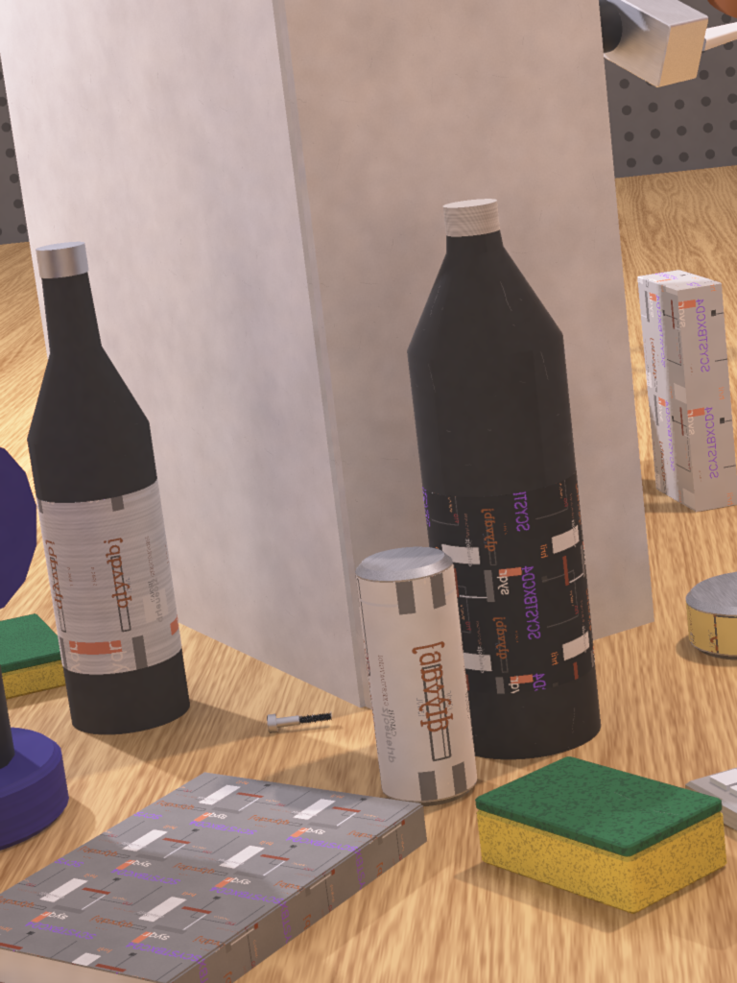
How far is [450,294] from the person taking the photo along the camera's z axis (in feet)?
3.960

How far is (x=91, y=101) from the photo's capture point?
59.63 inches

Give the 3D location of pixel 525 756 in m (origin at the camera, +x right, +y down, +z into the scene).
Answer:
(0.089, 0.150, 1.248)

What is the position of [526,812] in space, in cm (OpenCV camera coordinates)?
(7.8, 15.8, 108.2)

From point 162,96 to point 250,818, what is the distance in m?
0.503

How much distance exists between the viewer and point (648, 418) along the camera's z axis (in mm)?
2048

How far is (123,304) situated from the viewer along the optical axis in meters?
1.546

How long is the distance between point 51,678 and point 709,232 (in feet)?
6.178

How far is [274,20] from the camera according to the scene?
1264 millimetres

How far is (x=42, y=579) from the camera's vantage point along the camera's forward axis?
5.729ft

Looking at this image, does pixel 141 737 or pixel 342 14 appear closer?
pixel 342 14

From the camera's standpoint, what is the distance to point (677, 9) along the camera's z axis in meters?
1.859

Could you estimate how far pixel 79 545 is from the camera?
4.400 feet

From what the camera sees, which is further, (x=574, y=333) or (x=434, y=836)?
(x=574, y=333)

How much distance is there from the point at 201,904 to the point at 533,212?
51.5cm

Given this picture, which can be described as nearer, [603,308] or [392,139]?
[392,139]

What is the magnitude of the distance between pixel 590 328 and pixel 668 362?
0.327 meters

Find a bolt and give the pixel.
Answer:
[294,720]

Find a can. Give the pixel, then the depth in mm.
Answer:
(416,675), 1175 mm
